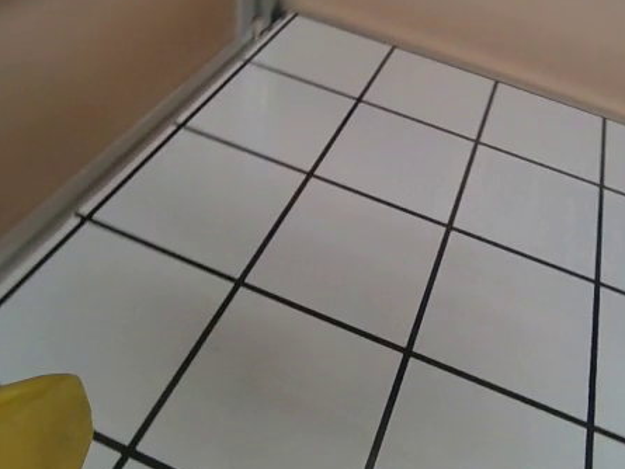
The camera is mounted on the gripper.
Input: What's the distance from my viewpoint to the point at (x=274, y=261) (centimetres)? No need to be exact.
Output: about 33 centimetres
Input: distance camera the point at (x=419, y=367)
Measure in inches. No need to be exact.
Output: about 11 inches
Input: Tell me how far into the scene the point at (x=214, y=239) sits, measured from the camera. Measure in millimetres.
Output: about 333 millimetres
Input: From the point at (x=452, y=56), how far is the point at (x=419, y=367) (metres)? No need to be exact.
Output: about 0.36 metres
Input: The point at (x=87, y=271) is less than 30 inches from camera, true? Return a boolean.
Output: true
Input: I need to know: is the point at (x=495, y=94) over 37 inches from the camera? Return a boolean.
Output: false
